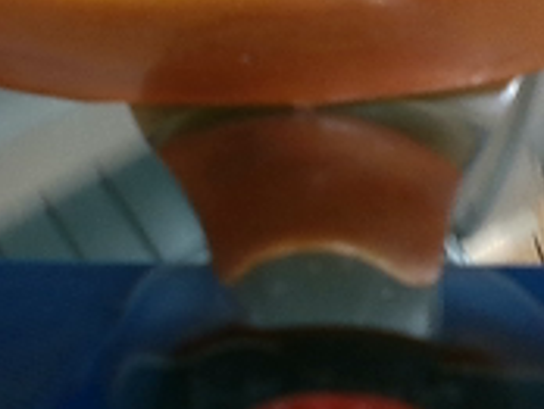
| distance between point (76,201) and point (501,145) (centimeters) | 12.9 |
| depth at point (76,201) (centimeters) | 29.4 |
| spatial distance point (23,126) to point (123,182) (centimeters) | 13.6 |
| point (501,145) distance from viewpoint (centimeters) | 28.0 |
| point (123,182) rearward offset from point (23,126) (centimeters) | 13.6 |
